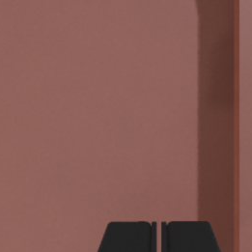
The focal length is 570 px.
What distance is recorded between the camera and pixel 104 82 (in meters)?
0.165

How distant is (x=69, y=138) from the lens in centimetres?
16.6

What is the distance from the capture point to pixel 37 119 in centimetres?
16.8

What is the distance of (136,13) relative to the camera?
163 mm

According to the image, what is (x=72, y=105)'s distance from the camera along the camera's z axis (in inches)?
6.54

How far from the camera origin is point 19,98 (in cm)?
16.8

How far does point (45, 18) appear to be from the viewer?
167mm
